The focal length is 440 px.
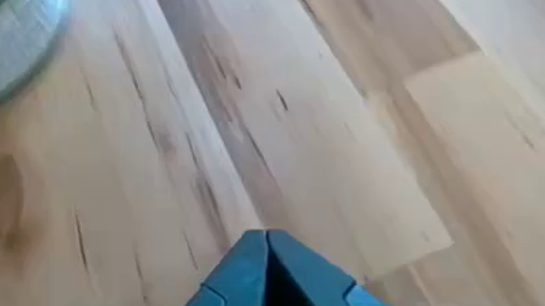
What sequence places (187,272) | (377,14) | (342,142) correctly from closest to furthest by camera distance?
1. (187,272)
2. (342,142)
3. (377,14)

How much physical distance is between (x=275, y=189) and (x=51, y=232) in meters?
0.06

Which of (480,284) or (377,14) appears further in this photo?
(377,14)

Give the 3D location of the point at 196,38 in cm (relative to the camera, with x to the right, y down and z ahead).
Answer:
(-2.5, -3.7, 14.5)

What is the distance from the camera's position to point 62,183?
0.12 metres

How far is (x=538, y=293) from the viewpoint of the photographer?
0.11 m

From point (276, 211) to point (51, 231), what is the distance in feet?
0.20

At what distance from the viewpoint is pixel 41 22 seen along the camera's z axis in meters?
0.13

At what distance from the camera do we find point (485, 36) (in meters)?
0.15

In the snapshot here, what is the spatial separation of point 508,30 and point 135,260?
0.14 metres

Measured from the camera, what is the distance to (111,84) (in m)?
0.14

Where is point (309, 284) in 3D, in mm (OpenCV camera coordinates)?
(6, 22, 75)

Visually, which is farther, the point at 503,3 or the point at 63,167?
the point at 503,3

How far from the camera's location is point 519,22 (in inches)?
6.13

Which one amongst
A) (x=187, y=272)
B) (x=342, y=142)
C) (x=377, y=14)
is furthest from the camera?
(x=377, y=14)

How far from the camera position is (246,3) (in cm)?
15.4

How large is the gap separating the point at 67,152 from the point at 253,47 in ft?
0.22

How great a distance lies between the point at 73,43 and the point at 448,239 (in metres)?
0.13

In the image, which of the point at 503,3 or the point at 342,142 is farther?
the point at 503,3

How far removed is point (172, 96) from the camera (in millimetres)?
135

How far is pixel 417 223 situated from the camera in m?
0.12

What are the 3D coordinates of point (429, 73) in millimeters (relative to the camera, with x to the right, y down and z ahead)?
(48, -25, 144)
